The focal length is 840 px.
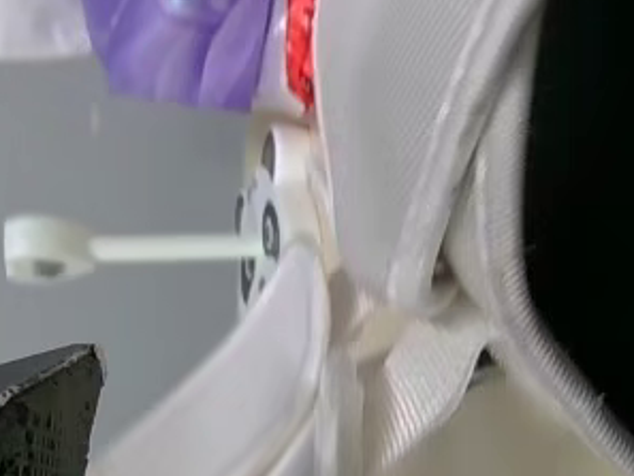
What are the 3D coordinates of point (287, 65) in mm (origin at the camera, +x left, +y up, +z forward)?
(11, 68, 345)

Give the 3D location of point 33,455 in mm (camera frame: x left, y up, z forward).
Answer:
(26, -20, 75)

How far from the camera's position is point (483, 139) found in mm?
93

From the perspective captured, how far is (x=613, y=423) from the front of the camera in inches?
3.94

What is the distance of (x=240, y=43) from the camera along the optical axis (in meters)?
0.36

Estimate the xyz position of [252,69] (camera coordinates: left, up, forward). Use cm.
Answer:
(2.7, 7.1, 37.0)

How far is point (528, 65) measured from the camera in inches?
3.51

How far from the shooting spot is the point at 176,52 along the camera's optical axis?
0.35 metres

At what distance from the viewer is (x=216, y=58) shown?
36.1cm

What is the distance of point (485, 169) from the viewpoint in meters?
0.09

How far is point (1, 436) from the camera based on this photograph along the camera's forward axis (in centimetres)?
7.0

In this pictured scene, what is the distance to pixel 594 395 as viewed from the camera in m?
0.10
